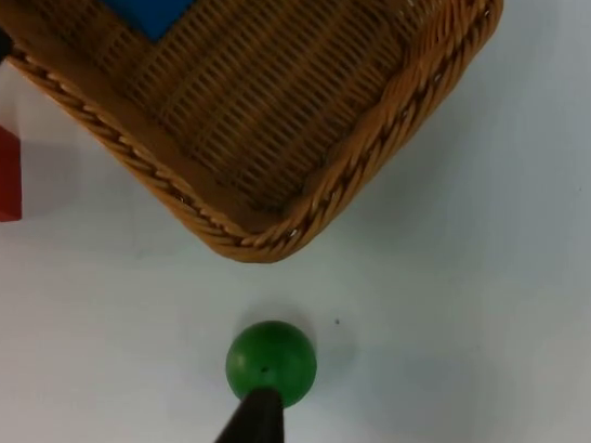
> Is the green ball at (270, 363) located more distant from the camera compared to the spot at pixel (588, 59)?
No.
